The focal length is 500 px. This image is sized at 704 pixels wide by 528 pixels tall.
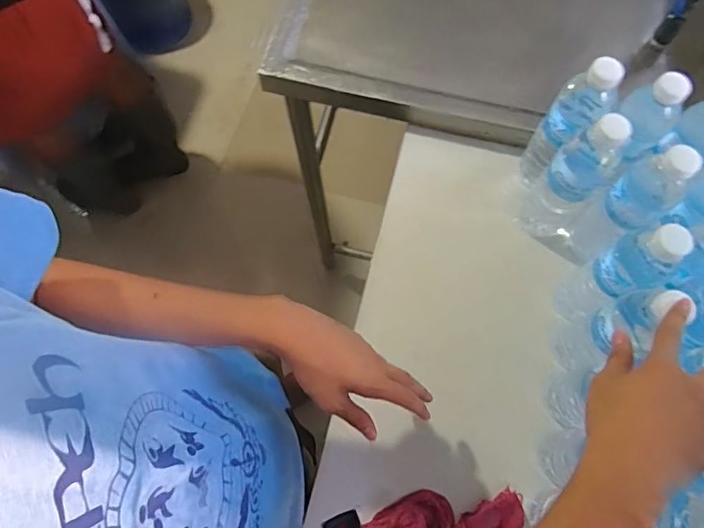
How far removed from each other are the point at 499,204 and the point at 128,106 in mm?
1190

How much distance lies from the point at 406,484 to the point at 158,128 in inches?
52.04

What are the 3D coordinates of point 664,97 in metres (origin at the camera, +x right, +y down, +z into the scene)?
(0.317, -0.169, 0.490)

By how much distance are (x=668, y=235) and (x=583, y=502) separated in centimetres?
25.9

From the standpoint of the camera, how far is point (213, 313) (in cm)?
42.1

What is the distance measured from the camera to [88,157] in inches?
61.38

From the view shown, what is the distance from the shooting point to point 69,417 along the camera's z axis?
244 millimetres

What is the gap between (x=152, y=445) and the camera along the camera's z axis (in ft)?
0.974

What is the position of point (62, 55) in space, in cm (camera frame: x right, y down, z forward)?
(-58.9, -42.6, 106.6)

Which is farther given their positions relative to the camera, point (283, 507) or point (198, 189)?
point (198, 189)

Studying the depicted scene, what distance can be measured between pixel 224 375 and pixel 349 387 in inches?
4.56

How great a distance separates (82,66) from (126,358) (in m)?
1.035

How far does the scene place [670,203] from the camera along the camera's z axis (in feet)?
1.634

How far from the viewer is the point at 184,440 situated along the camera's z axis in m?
0.332

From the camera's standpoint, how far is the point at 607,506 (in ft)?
0.982

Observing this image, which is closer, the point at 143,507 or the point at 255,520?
the point at 143,507

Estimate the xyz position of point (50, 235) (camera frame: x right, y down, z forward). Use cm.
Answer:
(-22.9, -2.2, 39.7)

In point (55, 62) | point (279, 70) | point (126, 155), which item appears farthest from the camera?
point (126, 155)

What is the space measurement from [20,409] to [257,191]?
1.530 m

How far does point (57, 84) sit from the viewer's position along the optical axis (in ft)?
3.645

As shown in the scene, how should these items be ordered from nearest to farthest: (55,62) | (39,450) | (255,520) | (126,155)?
1. (39,450)
2. (255,520)
3. (55,62)
4. (126,155)

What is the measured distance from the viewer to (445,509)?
0.547m

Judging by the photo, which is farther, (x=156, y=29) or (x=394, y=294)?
(x=156, y=29)
